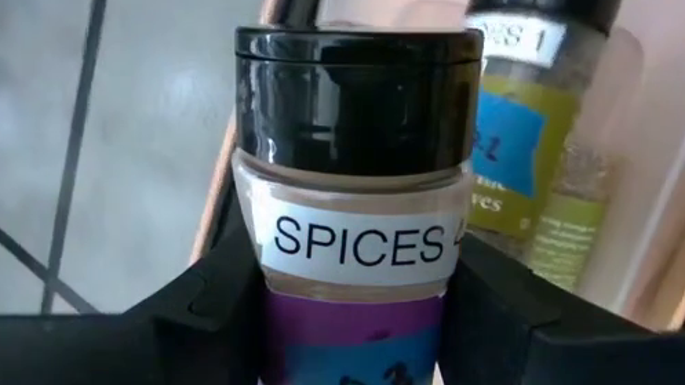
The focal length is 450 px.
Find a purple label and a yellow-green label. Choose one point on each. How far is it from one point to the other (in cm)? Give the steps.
Purple label: at (350, 351), depth ≈ 7.2 cm
Yellow-green label: at (525, 111), depth ≈ 13.0 cm
Difference in the image plane ≈ 7.4 cm
Depth difference = 13.0 - 7.2 = 5.8 cm
Distance = √(difference in the image plane² + depth difference²) = √(7.4² + 5.8²) = 9.4 cm
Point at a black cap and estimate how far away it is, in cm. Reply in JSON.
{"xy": [357, 97], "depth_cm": 6.2}
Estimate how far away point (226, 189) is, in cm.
28.3
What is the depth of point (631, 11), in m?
0.182
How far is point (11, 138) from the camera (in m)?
1.941
